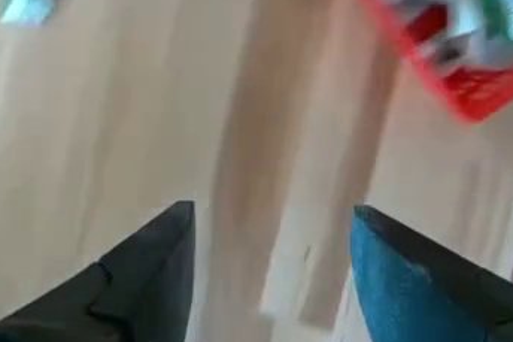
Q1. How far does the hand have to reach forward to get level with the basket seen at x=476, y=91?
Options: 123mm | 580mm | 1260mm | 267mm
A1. 123mm

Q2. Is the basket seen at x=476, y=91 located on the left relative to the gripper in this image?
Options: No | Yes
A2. No

